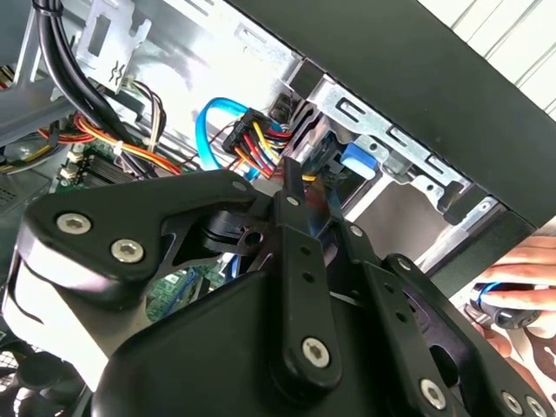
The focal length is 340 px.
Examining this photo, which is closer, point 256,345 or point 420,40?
point 256,345

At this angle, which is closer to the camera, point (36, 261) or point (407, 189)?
point (36, 261)

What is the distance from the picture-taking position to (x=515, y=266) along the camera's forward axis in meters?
0.341

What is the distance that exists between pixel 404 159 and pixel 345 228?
0.195 ft

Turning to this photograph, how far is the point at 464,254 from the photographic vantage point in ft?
0.538

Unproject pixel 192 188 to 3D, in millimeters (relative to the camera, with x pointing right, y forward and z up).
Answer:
(-24, 99, 5)

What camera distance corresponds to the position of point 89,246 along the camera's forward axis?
0.067 m

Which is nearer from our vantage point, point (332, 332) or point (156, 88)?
point (332, 332)

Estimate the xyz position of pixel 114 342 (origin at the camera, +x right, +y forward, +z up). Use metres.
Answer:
(-0.030, 0.064, -0.025)

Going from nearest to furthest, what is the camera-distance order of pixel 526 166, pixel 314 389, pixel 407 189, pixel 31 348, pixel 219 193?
pixel 314 389 → pixel 219 193 → pixel 526 166 → pixel 407 189 → pixel 31 348

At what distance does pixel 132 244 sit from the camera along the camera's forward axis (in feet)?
0.236

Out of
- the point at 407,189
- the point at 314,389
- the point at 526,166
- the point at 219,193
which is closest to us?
the point at 314,389

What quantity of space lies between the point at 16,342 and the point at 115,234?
0.369 metres

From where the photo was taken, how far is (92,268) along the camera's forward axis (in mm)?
64

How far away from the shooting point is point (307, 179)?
16.9 cm

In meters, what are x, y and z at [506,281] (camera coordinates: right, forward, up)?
(0.234, 0.347, -0.077)

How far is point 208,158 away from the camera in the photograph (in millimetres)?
161

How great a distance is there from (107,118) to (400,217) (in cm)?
20.7

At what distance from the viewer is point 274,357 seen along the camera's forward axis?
0.064 m

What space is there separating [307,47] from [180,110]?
21.5 centimetres

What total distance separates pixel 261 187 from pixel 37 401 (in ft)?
1.131

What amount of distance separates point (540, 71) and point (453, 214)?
8.78 inches

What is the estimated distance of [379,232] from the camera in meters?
0.265
